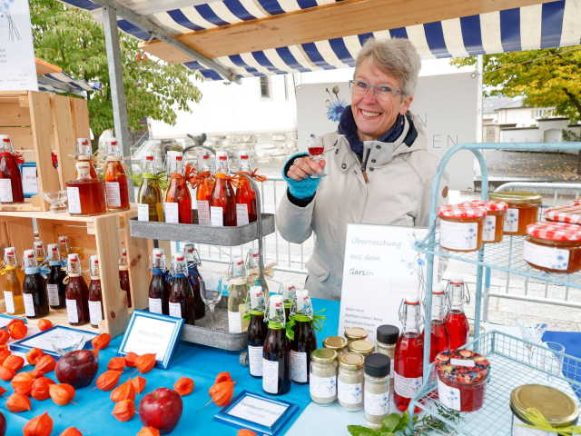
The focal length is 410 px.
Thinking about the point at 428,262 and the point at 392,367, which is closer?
the point at 428,262

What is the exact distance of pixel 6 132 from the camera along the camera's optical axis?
2525 mm

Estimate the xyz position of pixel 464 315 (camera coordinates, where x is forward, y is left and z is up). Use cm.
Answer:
(134, -57, -32)

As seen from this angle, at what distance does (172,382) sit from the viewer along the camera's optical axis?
1455 mm

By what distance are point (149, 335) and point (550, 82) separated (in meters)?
12.3

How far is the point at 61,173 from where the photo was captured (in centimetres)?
200

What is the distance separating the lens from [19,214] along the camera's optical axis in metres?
1.96

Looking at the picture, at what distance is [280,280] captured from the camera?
16.9 ft

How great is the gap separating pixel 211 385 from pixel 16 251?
1593 millimetres

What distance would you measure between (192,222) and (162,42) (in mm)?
2495

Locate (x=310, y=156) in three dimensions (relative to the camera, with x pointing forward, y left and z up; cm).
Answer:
(168, -8, 25)

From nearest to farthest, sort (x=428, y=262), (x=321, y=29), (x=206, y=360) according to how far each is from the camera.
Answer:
(x=428, y=262) → (x=206, y=360) → (x=321, y=29)

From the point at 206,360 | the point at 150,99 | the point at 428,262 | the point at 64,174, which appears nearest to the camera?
the point at 428,262

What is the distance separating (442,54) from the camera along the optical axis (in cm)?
392

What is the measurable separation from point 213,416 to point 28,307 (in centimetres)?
125

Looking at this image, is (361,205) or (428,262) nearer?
(428,262)

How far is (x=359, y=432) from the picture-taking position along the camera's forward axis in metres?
1.09

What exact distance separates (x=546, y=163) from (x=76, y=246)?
56.8 feet

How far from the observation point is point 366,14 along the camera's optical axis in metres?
3.14

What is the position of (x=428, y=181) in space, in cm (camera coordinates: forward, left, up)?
(207, -70, 19)

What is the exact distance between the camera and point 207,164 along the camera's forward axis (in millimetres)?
1667

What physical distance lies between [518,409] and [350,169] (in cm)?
140

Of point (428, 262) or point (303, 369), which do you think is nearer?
point (428, 262)
